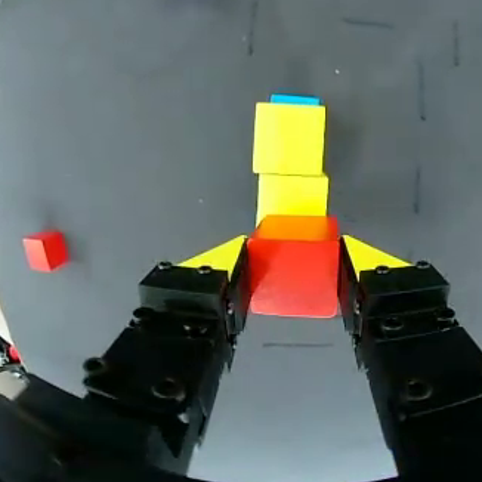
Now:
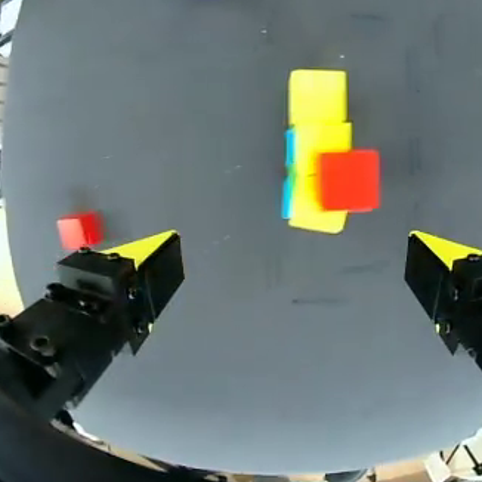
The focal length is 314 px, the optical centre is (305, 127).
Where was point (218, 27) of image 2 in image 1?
[191, 30]
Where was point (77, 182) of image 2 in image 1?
[46, 197]
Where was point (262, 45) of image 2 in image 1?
[240, 52]
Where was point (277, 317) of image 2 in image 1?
[253, 353]
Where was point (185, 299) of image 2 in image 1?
hidden
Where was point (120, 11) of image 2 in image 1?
[91, 12]
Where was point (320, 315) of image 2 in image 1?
[300, 354]
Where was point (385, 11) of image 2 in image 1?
[387, 13]
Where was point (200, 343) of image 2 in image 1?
hidden
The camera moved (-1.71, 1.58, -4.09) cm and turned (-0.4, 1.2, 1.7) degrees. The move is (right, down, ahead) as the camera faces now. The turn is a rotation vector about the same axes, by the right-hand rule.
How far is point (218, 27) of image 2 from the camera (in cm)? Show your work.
In image 1: (191, 30)
Lens distortion: too large to triangulate
Depth ≈ 26.6 cm
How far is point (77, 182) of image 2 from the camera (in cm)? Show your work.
In image 1: (46, 197)
Lens distortion: too large to triangulate
Depth ≈ 25.0 cm
